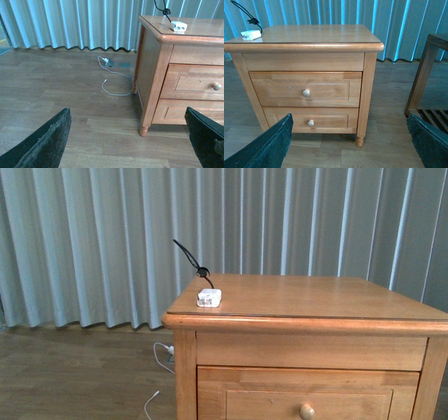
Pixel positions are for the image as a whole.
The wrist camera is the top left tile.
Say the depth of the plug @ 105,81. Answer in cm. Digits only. 114.5
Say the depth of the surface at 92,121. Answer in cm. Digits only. 79.5
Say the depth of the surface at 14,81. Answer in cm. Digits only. 109.2
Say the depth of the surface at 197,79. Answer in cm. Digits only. 49.8
